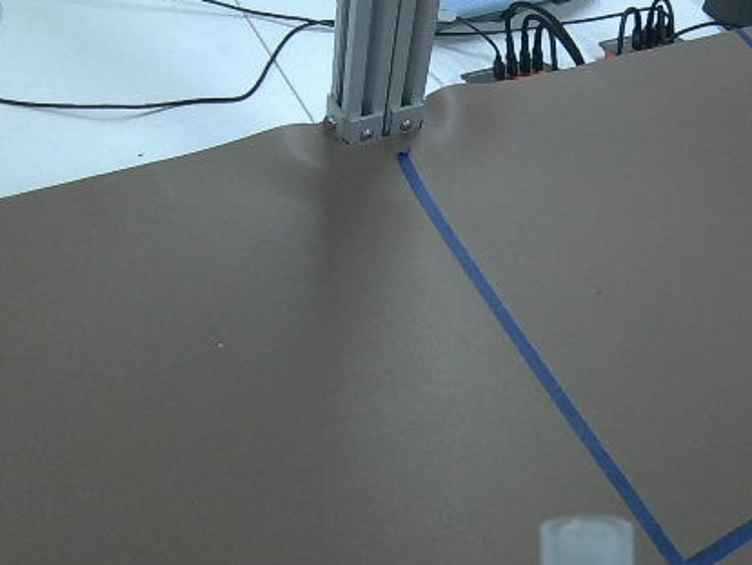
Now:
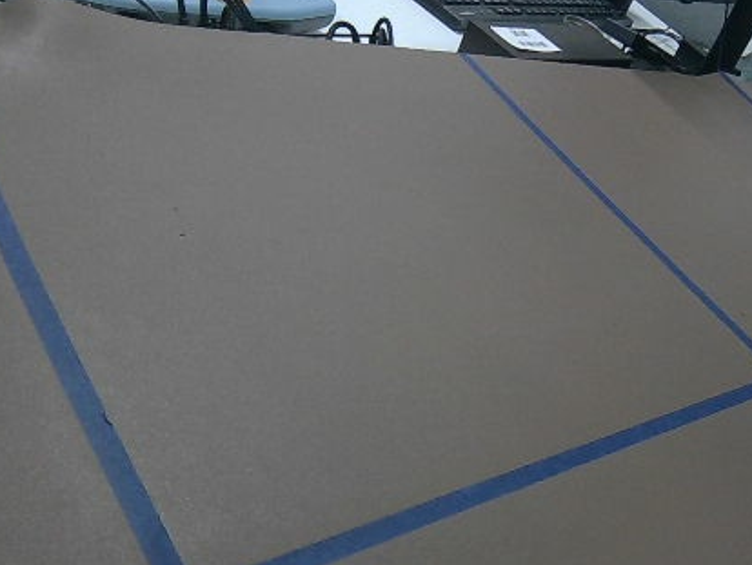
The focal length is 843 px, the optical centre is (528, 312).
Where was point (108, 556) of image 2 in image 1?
[636, 546]
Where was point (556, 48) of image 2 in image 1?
out of view
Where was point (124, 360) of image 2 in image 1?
[600, 406]
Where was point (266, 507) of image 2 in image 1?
[707, 504]
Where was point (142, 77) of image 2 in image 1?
[527, 143]
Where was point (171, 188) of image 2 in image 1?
[579, 251]
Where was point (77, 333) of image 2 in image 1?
[569, 390]
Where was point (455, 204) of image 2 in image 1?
out of view
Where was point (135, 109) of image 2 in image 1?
[534, 179]
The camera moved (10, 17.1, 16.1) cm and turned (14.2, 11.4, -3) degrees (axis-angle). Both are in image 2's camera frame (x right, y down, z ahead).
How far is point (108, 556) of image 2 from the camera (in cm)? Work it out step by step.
In image 1: (636, 546)
Lens distortion: small
Corrected for the turn = (636, 546) rotated by (-14.2, -11.4, 3) degrees = (450, 793)
Shift in x = 450 - 108 = 342 px
Pixels from centre = 450 - 528 = -78 px
Depth = (focal length * move right - pixels from centre * move ahead) / shift = (843 * 10 - (-78) * 16.1) / 342 = (8430 - (-1255.8)) / 342 = 9685.8 / 342 = 28.3 cm
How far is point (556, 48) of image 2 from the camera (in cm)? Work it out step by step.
In image 1: out of view, so can't triangulate
Estimated depth: about 97.1 cm
